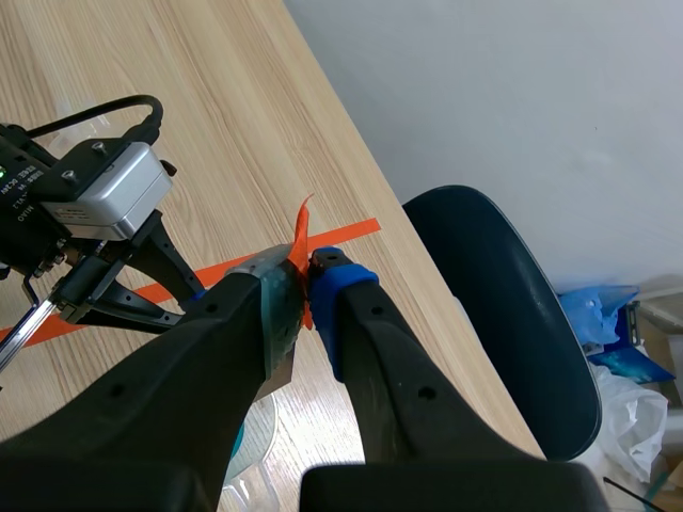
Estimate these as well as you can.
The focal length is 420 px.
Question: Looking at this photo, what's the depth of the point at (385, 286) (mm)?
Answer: Depth: 560 millimetres.

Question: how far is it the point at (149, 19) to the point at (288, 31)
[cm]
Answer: Estimated: 21.6 centimetres.

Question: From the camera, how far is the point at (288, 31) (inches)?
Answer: Roughly 26.4 inches.

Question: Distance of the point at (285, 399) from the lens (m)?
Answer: I'd estimate 0.428 metres.

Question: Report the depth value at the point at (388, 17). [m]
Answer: 0.860 metres from the camera.

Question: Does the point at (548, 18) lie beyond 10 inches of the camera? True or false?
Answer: True

